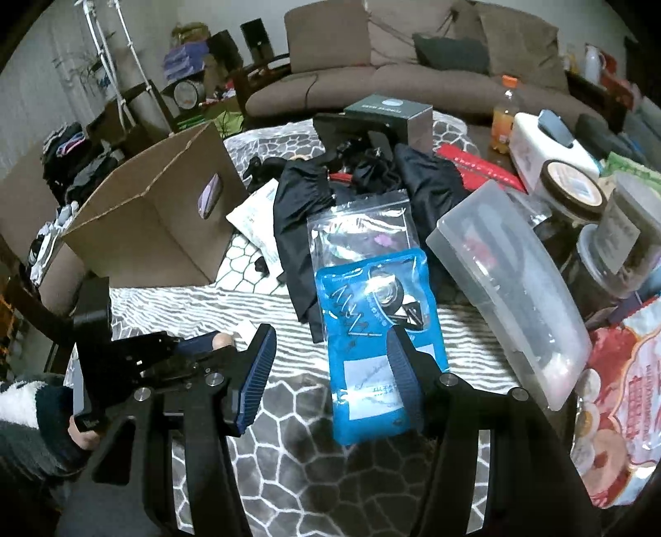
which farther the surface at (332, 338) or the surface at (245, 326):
The surface at (245, 326)
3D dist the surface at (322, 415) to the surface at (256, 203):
10.4in
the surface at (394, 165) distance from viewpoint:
9.8in
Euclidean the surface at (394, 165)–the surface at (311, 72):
56.9in
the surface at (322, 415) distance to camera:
7.5in
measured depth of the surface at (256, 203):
12.7in
